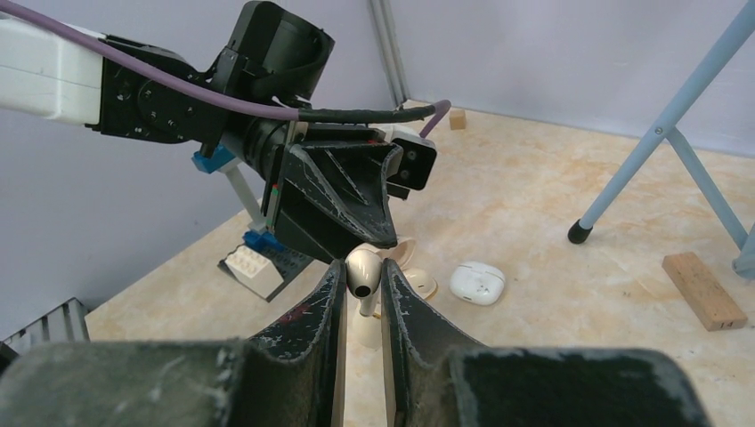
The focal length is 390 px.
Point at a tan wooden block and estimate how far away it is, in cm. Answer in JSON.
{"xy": [717, 310], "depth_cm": 31.5}
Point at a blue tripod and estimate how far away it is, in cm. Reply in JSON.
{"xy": [664, 131], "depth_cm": 30.0}
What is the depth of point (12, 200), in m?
0.513
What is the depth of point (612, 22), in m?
0.505
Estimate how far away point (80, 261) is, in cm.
59.0
